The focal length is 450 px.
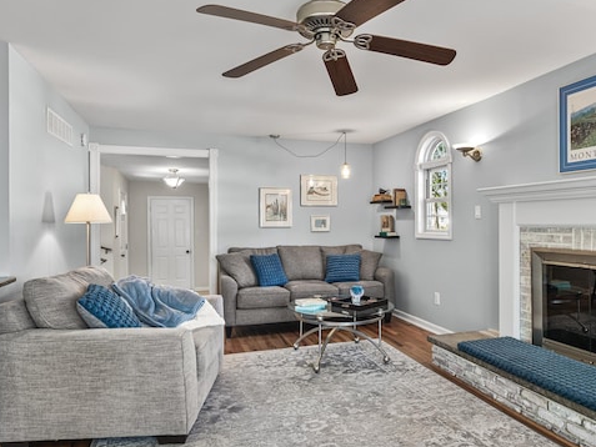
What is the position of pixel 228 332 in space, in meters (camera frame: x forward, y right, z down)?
(5.06, -0.77, 1.22)

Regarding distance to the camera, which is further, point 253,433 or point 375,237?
point 375,237

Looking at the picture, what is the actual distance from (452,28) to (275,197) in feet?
12.3

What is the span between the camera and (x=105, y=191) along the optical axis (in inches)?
285

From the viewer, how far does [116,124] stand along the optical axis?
5.36 m

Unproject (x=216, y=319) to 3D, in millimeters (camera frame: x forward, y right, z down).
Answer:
(3267, -574, 686)

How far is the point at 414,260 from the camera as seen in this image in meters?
5.34

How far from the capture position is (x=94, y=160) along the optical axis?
5390mm

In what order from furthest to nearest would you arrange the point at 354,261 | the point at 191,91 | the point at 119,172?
the point at 119,172 > the point at 354,261 > the point at 191,91

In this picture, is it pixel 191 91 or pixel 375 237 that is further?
pixel 375 237

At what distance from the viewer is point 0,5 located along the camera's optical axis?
2.50 m

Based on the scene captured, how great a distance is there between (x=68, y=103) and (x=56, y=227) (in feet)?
4.18

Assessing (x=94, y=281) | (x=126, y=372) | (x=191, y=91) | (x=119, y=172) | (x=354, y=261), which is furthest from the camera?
(x=119, y=172)

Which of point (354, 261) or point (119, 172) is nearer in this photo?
point (354, 261)

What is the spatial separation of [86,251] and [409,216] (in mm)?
3605

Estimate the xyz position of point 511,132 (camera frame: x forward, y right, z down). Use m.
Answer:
(3.72, 1.84, -0.78)

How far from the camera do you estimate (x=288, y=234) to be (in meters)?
6.11

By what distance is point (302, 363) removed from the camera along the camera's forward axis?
12.7 ft

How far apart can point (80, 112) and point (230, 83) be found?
2.01 m

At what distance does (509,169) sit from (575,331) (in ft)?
4.71

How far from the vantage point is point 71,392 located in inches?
97.6

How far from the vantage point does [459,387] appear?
3196 millimetres

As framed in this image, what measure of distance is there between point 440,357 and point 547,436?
1209mm
